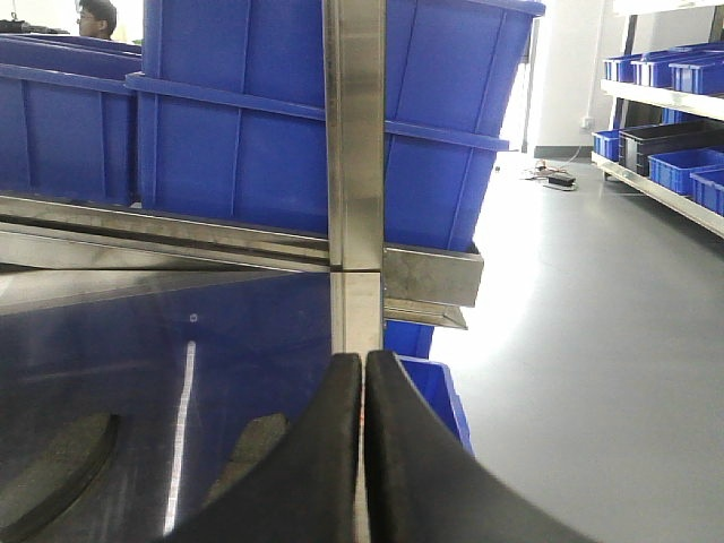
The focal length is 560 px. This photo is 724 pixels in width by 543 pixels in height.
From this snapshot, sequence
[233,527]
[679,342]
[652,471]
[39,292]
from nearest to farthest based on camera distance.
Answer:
[233,527] < [39,292] < [652,471] < [679,342]

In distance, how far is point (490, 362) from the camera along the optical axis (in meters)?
2.130

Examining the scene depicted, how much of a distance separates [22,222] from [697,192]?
135.63 inches

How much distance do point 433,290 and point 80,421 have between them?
0.453 meters

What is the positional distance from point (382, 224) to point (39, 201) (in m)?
0.414

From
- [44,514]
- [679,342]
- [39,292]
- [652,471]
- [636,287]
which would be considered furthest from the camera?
[636,287]

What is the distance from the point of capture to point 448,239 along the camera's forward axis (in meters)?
0.747

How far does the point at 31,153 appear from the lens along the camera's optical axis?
2.452 feet

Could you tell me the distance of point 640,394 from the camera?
1948mm

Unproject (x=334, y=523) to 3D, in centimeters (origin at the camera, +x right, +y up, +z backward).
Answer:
(-0.3, -3.1, -6.4)

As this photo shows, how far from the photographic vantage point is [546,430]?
1769 mm

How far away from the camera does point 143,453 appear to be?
0.362 meters

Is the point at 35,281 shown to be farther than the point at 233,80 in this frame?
No

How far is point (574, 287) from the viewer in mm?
2732

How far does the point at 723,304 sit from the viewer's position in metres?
2.548

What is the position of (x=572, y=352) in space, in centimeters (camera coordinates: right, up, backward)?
(82.4, -38.6, -219.6)

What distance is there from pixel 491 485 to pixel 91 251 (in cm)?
67.7

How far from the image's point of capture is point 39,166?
755 mm

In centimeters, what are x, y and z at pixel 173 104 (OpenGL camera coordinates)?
(-22.9, 18.2, -68.2)

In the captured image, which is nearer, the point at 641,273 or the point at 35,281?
the point at 35,281

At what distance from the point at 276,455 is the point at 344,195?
55.2 centimetres

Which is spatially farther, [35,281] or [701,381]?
[701,381]

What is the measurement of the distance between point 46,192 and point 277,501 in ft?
2.708
